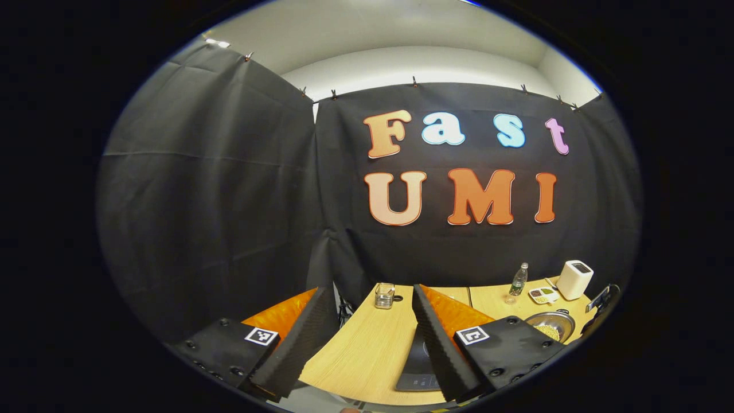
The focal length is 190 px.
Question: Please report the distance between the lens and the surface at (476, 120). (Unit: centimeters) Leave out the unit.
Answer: 72.6

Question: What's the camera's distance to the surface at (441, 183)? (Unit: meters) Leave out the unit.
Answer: 0.812

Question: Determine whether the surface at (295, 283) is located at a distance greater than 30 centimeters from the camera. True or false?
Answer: True.

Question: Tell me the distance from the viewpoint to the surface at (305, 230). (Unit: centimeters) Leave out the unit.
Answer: 83.4

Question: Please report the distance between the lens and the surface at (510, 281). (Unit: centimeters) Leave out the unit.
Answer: 67.8

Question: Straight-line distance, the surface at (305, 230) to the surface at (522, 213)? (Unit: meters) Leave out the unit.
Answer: 1.071

